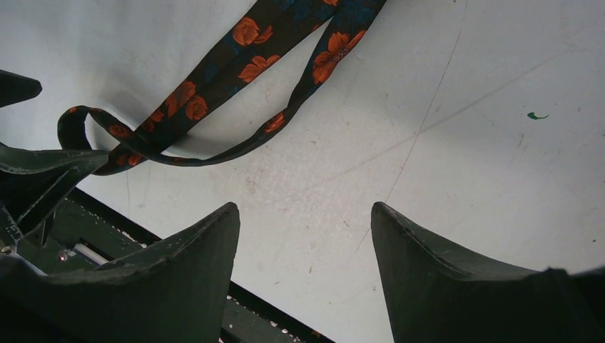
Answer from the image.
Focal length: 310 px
Input: In this picture, how far from the camera is the spot at (364, 198)? A rough figure will do.
Output: The depth is 258 mm.
Input: In this picture, how far from the camera is the spot at (70, 141)? A rough figure will do.
Output: The depth is 300 mm.
Input: In this picture, how far from the camera is the spot at (60, 269)? A rough figure will do.
Output: The depth is 381 mm.
Input: In this picture, how far from the camera is the spot at (374, 24)? A rough figure will do.
Output: The depth is 232 mm.
Input: In this picture, how far from the camera is the spot at (328, 16)? A rough figure will do.
Output: The depth is 237 mm.
Input: In this picture, how far from the camera is the spot at (144, 21)? A rough figure will do.
Output: The depth is 289 mm.
Input: Length of the straight line joining the spot at (364, 198) and the spot at (60, 269)? A rough figure will do.
Output: I'd say 390 mm.
Input: How far does the camera sit from the spot at (322, 200)? A rough figure will do.
Output: 270 mm from the camera.
